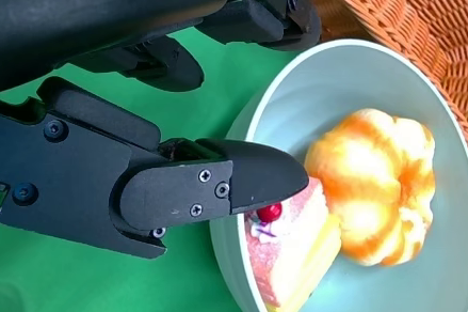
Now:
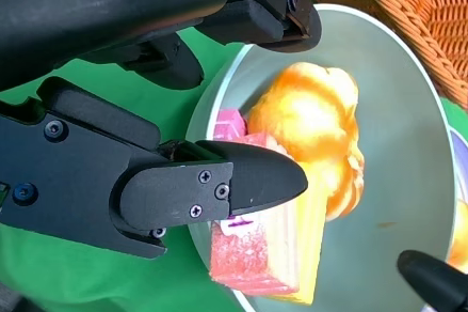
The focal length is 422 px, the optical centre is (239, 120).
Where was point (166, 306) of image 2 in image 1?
out of view
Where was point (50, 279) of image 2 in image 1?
out of view
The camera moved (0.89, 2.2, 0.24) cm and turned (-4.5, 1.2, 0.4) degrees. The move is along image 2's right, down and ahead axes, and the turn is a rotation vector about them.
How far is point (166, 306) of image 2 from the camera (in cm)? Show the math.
In image 1: out of view, so can't triangulate
Depth by eye: about 26.9 cm
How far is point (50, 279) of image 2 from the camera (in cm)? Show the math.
In image 1: out of view, so can't triangulate
Depth by eye: about 23.8 cm
